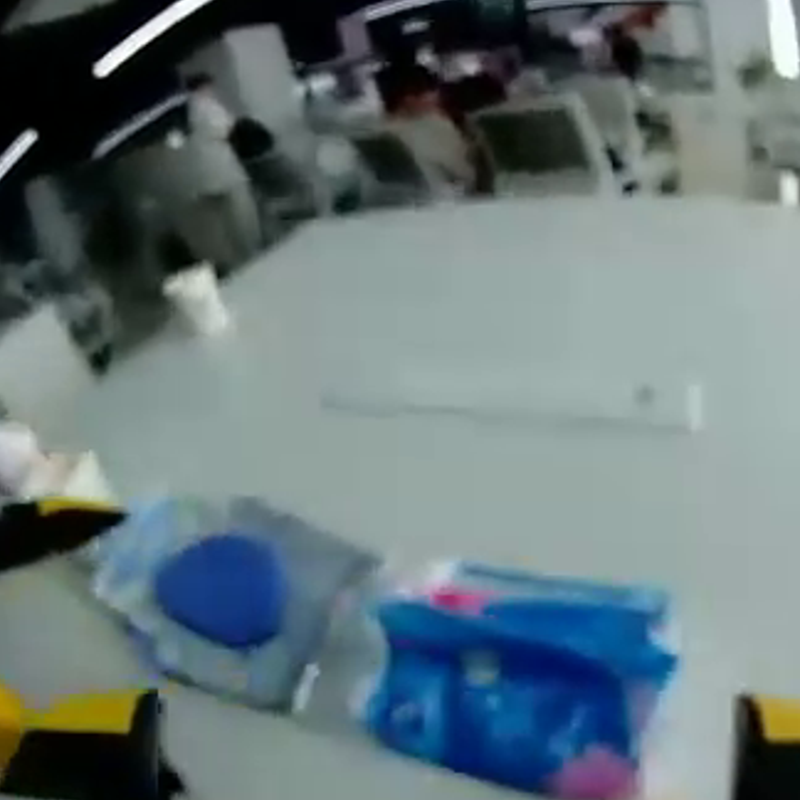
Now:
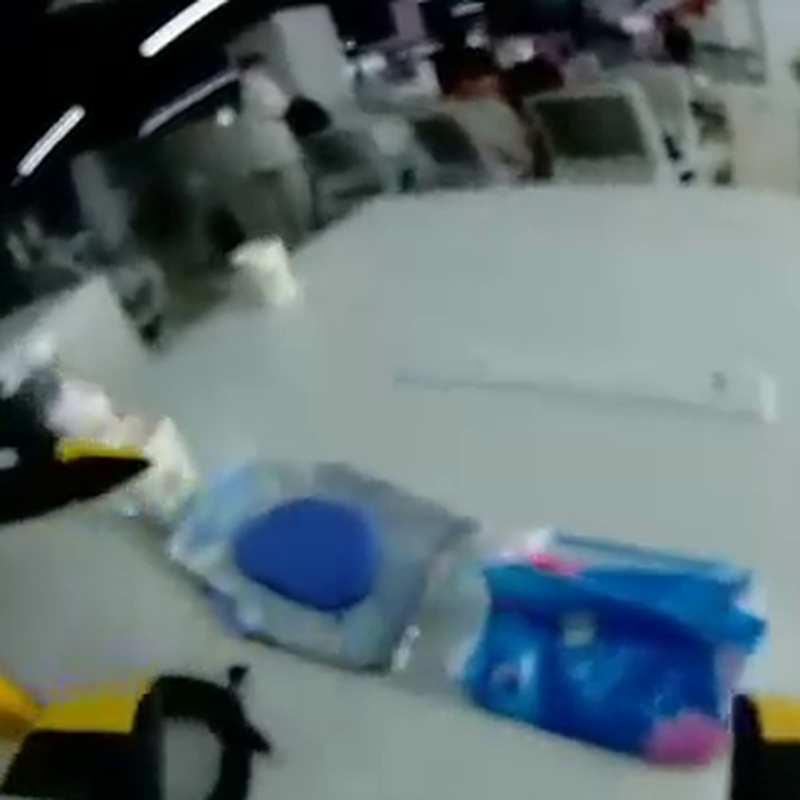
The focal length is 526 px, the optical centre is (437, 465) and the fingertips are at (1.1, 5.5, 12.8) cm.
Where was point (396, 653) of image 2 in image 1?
[296, 692]
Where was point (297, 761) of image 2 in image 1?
out of view
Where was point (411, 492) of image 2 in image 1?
[318, 527]
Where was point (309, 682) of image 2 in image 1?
[223, 721]
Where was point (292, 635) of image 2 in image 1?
[205, 674]
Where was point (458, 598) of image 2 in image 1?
[360, 636]
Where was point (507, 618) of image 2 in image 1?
[407, 657]
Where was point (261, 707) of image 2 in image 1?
[177, 748]
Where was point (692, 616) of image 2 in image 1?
[601, 650]
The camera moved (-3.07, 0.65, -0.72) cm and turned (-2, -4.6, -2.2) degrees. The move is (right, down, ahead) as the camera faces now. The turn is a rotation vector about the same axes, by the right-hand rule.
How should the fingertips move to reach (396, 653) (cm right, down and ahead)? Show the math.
In image 1: (296, 692)
Lens distortion: too large to triangulate
Estimated depth ≈ 24.0 cm
Right of the camera ≈ -2.0 cm
Down from the camera ≈ 9.0 cm
From the fingertips = (right, down, depth) − fingertips = (-2.0, 9.0, 24.0) − (1.1, 5.5, 12.8) = (-3.1, 3.5, 11.2) cm
If I closed now, would that point be between the fingertips? no
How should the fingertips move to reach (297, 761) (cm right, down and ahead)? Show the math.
In image 1: out of view, so can't triangulate
Estimated depth ≈ 22.5 cm
Right of the camera ≈ -6.9 cm
Down from the camera ≈ 14.7 cm
From the fingertips = (right, down, depth) − fingertips = (-6.9, 14.7, 22.5) − (1.1, 5.5, 12.8) = (-8.0, 9.2, 9.7) cm
If I closed now, would that point be between the fingertips? no
